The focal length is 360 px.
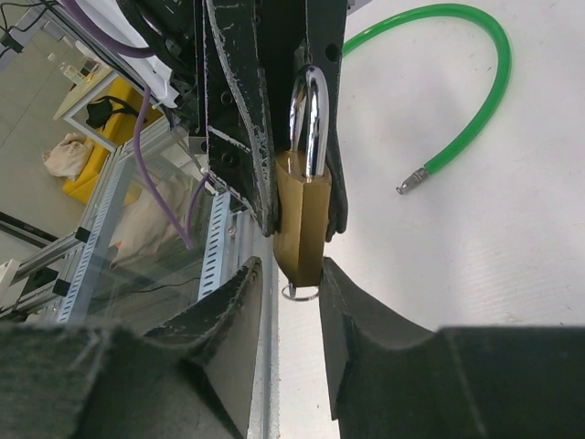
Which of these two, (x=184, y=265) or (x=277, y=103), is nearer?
(x=277, y=103)

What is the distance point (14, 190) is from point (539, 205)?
9.264ft

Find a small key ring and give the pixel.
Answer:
(302, 293)

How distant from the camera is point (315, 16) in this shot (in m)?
0.156

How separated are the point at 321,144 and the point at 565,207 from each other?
249 mm

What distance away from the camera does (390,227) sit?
13.54 inches

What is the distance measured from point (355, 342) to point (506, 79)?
0.382m

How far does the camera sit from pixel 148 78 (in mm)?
405

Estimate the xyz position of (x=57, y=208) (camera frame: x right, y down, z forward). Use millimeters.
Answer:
(-1651, -97, 2456)

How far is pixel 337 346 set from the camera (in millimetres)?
84

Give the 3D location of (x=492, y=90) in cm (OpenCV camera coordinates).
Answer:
(19.5, -13.0, 34.7)

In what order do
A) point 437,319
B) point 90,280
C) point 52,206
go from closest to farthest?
point 437,319, point 90,280, point 52,206

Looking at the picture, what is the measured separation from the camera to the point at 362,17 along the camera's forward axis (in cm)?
57.2

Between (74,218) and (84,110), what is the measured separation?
854 millimetres

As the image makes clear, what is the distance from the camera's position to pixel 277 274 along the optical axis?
397mm

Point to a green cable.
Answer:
[475, 120]

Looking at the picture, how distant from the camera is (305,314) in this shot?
1.145 ft

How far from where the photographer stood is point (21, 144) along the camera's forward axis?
7.802ft

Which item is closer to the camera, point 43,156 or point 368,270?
point 368,270

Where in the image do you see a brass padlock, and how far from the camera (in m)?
(301, 215), 0.113 m
